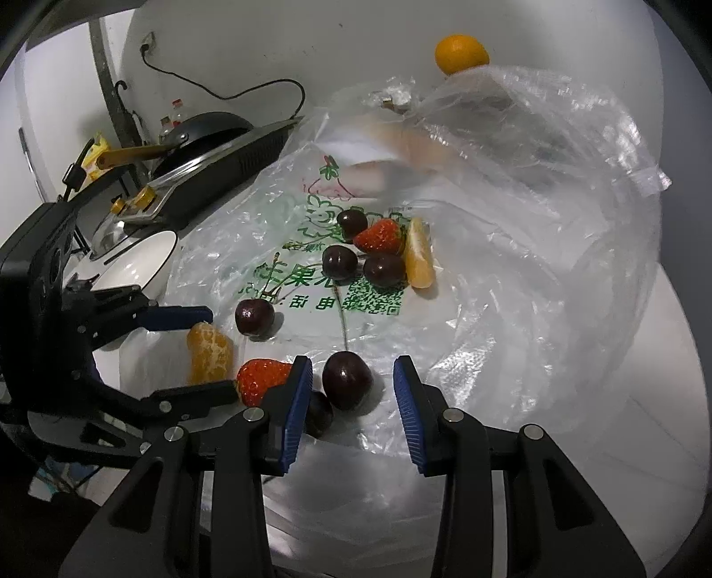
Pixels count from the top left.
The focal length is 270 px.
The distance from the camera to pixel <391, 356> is 6.0 inches.
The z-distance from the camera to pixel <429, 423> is 3.0 inches.
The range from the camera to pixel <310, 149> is 8.6 inches.
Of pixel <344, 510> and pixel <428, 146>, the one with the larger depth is pixel <428, 146>.
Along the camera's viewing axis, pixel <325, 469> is 4.4 inches out.
